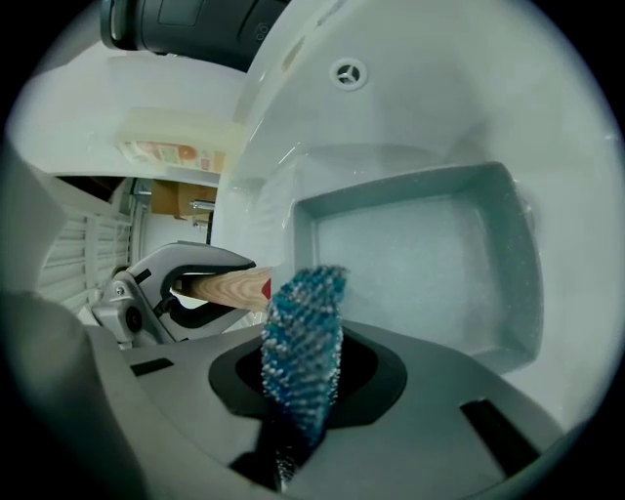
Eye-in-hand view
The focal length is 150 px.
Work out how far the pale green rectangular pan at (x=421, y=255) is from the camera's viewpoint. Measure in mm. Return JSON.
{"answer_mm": 107}

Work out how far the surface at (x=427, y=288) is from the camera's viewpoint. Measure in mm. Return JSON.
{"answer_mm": 101}

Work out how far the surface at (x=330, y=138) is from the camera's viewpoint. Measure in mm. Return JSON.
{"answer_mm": 139}

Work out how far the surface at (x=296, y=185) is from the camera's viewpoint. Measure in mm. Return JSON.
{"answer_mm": 170}

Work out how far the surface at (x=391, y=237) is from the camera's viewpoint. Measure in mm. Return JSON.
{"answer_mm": 123}

